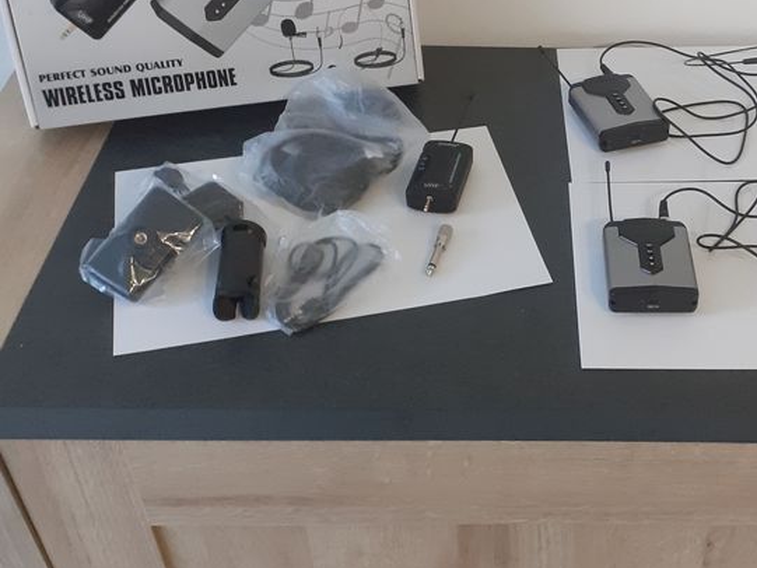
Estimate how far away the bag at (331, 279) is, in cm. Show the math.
Edges: (367, 224), (269, 322)
Real span ≈ 9.9 cm
Span in the image = √((367 - 269)² + (322 - 224)²) = 139 px
Focal length ≈ 1090 px
Distance = focal length · real span / span in the image = 1090 · 9.9 / 139 = 77.6 cm
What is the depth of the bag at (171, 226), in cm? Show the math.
Edges: (90, 287), (218, 182)
Real span ≈ 12.2 cm
Span in the image = √((218 - 90)² + (287 - 182)²) = 166 px
Distance = focal length · real span / span in the image = 1090 · 12.2 / 166 = 80.1 cm
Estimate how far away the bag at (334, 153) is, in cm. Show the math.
Edges: (270, 200), (388, 89)
Real span ≈ 12.9 cm
Span in the image = √((388 - 270)² + (200 - 89)²) = 162 px
Distance = focal length · real span / span in the image = 1090 · 12.9 / 162 = 86.8 cm
